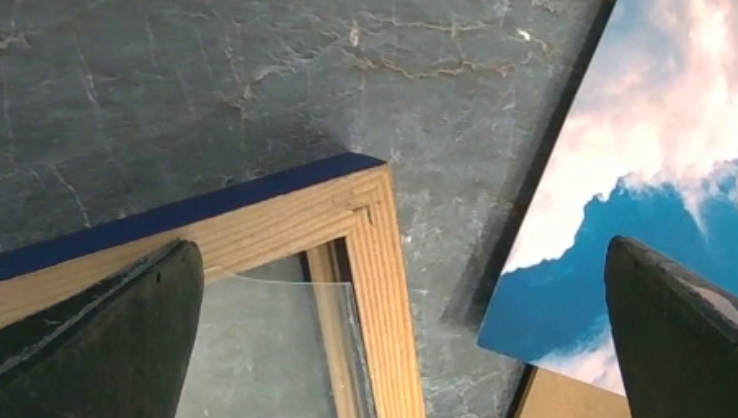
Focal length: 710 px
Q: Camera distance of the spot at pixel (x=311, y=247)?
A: 17.4 cm.
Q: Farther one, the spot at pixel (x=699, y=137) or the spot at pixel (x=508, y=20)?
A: The spot at pixel (x=699, y=137).
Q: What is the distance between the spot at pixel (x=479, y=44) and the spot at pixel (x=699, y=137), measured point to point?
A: 11.2 cm.
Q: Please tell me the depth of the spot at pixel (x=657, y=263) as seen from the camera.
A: 12.2 cm.
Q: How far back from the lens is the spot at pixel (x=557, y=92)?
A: 22.4 cm.
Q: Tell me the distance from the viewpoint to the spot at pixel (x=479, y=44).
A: 20.4 cm.
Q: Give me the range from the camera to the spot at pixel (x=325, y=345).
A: 20.1 cm.
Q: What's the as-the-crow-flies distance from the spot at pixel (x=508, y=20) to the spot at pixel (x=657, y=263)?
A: 10.9 cm.
